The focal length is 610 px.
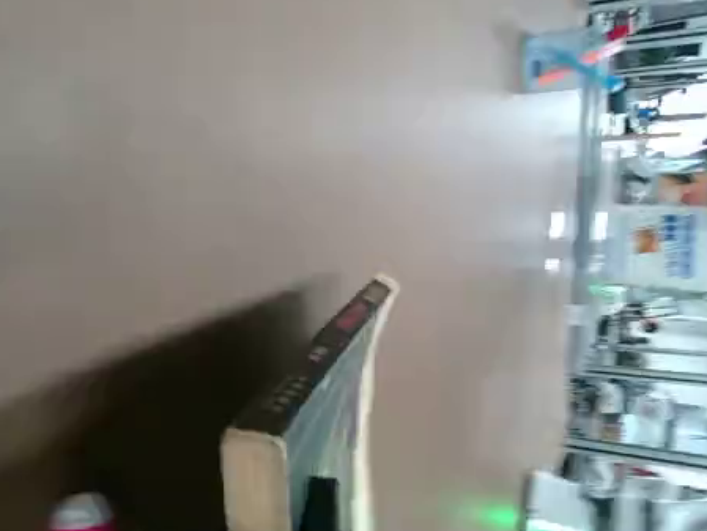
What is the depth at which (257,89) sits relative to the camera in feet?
0.884

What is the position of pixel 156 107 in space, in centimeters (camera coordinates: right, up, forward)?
(-6.8, 5.5, 21.2)

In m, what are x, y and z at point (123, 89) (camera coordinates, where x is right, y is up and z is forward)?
(-0.075, 0.057, 0.197)

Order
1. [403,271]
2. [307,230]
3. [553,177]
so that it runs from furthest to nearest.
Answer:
1. [553,177]
2. [403,271]
3. [307,230]

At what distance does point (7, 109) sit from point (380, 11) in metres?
0.285

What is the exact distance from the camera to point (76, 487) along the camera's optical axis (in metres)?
0.180

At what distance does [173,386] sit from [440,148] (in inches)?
14.22

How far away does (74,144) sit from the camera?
0.180 meters

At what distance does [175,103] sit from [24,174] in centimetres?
7.1

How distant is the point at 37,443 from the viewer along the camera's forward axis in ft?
0.547

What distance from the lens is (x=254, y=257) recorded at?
0.885 ft

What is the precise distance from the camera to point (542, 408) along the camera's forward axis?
50.16 inches

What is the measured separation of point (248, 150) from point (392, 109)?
18.0 cm

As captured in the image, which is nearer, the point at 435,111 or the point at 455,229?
the point at 435,111

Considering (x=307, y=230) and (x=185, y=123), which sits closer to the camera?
(x=185, y=123)

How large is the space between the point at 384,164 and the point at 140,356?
0.808 feet

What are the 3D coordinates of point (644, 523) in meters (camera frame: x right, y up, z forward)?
(0.491, -0.436, 1.025)

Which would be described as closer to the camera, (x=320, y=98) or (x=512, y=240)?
(x=320, y=98)

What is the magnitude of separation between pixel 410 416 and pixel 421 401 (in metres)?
0.028

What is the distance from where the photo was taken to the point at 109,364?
0.193m

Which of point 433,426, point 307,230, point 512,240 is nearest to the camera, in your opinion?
point 307,230

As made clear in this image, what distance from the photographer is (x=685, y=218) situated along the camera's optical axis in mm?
1255

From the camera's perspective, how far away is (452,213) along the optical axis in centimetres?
56.9
